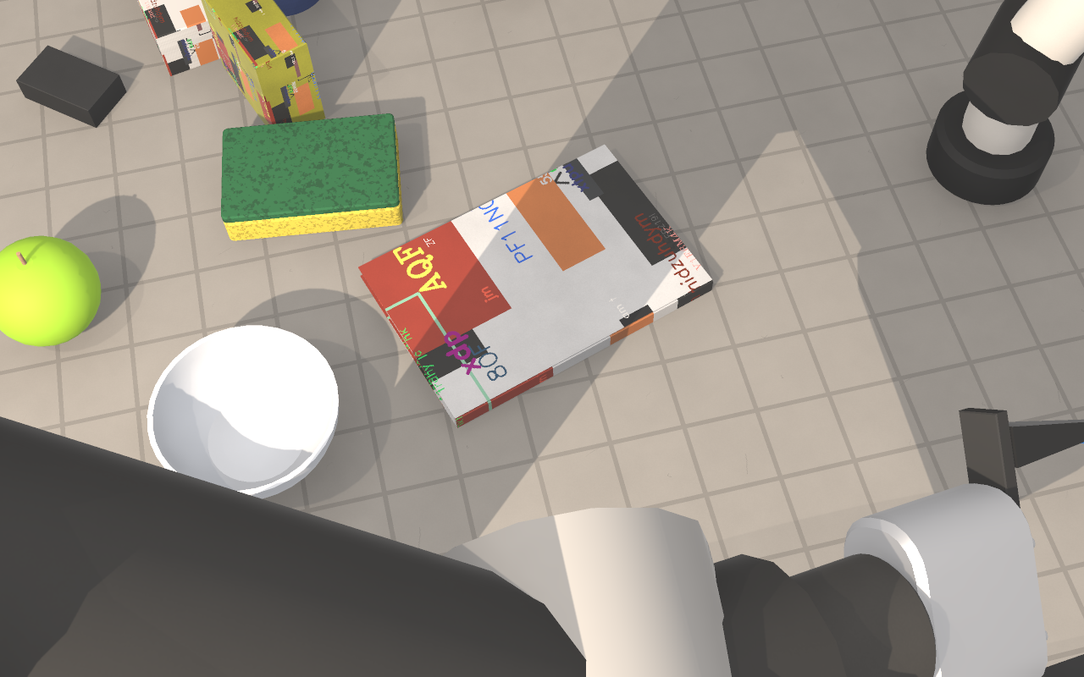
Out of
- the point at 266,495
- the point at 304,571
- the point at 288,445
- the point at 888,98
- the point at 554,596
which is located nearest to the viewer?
the point at 304,571

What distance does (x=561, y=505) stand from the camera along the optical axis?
29.39 inches

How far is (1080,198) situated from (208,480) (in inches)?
21.89

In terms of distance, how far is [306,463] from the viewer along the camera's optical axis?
0.72 metres

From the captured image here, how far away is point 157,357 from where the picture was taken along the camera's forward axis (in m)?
0.80

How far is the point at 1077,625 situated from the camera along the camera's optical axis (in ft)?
2.32

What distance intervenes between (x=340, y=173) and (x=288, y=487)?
0.21 metres

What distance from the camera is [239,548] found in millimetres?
328

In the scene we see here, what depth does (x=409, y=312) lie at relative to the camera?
79.8 centimetres

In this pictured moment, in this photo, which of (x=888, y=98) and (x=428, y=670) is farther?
(x=888, y=98)

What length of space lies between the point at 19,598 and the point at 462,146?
0.61 m

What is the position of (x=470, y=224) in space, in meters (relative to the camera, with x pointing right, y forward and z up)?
(-0.044, 0.829, 0.070)

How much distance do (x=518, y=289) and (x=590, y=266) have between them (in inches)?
1.81

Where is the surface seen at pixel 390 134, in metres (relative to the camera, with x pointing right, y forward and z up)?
(-0.095, 0.845, 0.128)

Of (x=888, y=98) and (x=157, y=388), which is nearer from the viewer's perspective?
(x=157, y=388)

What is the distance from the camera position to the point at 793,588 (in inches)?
16.59

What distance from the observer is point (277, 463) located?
29.85 inches

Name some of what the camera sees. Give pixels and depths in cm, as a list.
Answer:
- book (533, 283): 80.7 cm
- bowl (245, 410): 77.6 cm
